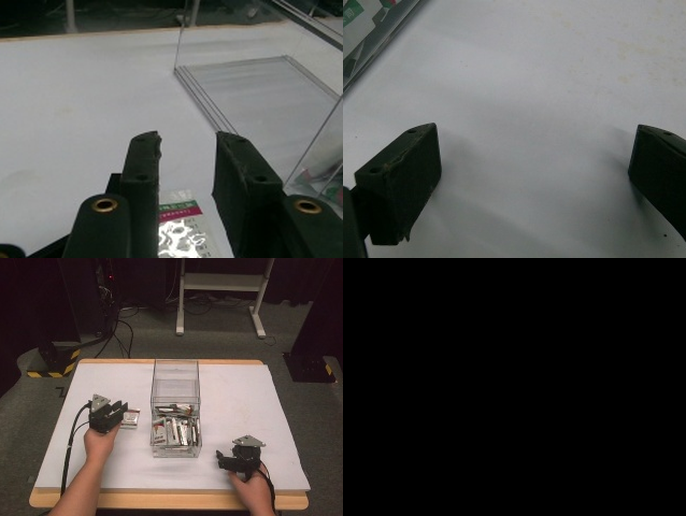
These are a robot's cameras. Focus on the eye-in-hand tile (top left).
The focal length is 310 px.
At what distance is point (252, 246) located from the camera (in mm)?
81

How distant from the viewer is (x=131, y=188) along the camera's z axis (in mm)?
75

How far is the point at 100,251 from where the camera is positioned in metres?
0.053

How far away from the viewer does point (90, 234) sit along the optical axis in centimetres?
5.8
